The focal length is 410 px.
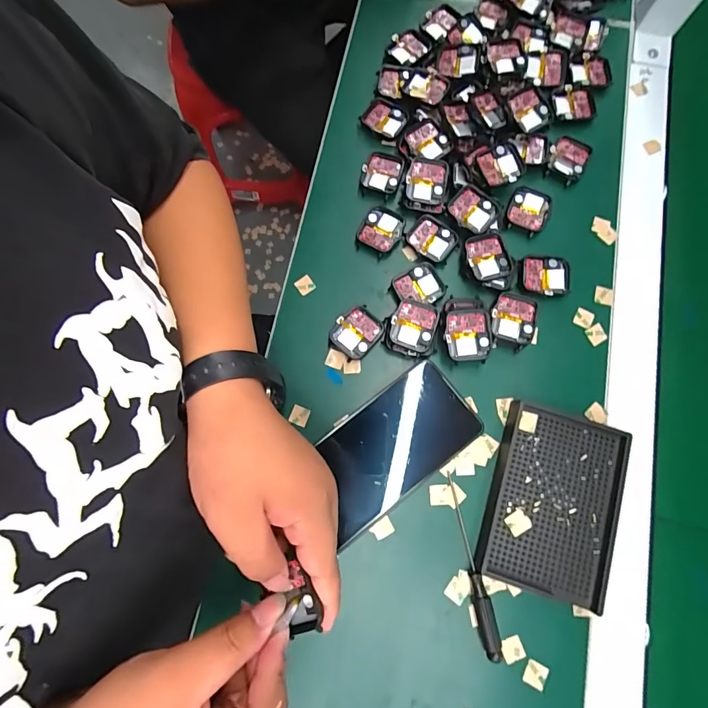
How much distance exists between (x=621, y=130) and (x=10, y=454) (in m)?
0.540

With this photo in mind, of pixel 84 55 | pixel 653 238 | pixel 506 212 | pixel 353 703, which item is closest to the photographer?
pixel 84 55

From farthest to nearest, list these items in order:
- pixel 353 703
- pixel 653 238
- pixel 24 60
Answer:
1. pixel 653 238
2. pixel 353 703
3. pixel 24 60

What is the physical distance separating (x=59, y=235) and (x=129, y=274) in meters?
0.038

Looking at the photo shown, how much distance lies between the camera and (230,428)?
0.237 m

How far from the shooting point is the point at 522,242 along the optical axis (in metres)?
0.380

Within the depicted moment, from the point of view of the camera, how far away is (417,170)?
37.9cm

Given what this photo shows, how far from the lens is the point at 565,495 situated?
329mm

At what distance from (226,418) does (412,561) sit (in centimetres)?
20.2

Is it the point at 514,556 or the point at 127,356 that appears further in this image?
the point at 514,556

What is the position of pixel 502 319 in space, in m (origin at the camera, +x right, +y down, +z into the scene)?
(0.129, -0.030, 0.354)

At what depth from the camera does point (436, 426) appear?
0.356 metres

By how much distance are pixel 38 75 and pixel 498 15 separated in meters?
0.457

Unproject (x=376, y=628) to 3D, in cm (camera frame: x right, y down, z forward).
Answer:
(1.8, 21.2, 32.9)

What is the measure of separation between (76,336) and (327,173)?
29.7 cm

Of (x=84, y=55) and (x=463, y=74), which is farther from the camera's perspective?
(x=463, y=74)

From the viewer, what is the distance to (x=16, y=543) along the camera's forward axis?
0.597 ft

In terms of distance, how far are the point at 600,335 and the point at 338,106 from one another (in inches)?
13.45

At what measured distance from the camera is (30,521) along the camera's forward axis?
18.2 cm

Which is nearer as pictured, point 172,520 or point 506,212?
point 172,520

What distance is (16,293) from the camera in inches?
6.32

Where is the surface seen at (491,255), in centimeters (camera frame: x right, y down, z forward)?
(12.4, -8.9, 36.6)

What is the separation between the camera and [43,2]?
0.194 metres
